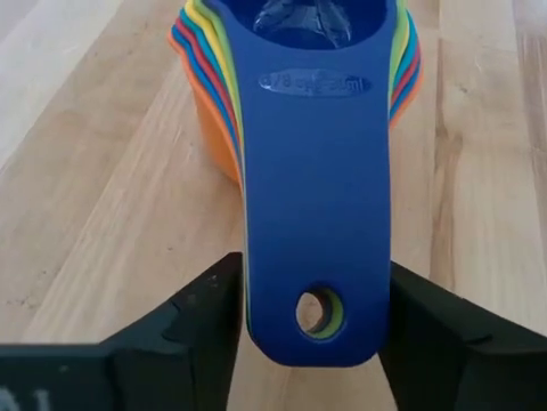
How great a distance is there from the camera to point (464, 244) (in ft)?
0.502

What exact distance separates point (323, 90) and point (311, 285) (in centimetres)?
4.4

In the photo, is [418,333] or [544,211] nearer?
[418,333]

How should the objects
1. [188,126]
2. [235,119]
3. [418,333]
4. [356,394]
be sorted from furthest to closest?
[188,126] → [356,394] → [235,119] → [418,333]

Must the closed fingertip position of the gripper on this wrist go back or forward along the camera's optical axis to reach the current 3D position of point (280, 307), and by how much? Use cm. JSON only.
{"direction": "back", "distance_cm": 3.1}

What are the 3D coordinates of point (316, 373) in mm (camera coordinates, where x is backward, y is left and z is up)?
(-125, -14, -57)

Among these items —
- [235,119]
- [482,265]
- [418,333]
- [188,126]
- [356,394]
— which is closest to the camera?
[418,333]

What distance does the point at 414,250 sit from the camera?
0.493 feet

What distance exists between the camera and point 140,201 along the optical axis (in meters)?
0.152

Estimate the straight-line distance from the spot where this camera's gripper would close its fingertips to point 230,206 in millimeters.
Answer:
55

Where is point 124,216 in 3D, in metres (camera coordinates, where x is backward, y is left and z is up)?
(-0.148, 0.060, -0.004)

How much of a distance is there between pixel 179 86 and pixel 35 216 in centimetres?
9.0

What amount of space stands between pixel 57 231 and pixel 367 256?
4.83 inches

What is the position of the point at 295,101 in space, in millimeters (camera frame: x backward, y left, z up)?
(-83, -5, 23)

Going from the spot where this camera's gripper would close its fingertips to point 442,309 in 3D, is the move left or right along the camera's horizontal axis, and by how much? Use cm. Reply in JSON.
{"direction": "right", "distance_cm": 2.4}

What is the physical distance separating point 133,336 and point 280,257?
0.108 feet

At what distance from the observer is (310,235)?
80mm

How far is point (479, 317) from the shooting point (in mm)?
67

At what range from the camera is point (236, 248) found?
14.5 cm

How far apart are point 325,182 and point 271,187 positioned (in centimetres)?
1.2

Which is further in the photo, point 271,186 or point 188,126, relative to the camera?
point 188,126

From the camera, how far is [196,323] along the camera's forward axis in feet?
0.213

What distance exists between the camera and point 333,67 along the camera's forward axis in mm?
87

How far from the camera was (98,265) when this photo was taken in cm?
13.7

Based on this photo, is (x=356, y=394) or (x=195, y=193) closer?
(x=356, y=394)

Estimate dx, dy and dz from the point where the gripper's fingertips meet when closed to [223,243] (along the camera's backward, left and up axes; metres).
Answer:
(-0.036, 0.027, 0.005)
